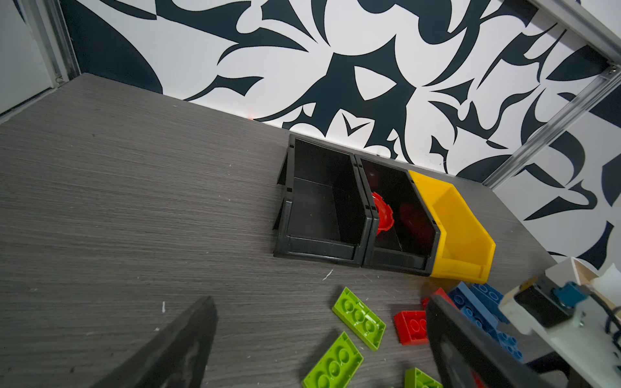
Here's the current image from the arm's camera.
Looking at this image, if the gripper moves 400 mm forward, will the fingertips stop short of the yellow bin @ column 466, row 247?
=> No.
would the yellow bin @ column 466, row 247 travel farther from the camera or closer to it on its way to the green lego @ column 350, row 309?
=> closer
Which way must the yellow bin @ column 466, row 247 move to reach the green lego @ column 350, row 309, left or right?
=> left
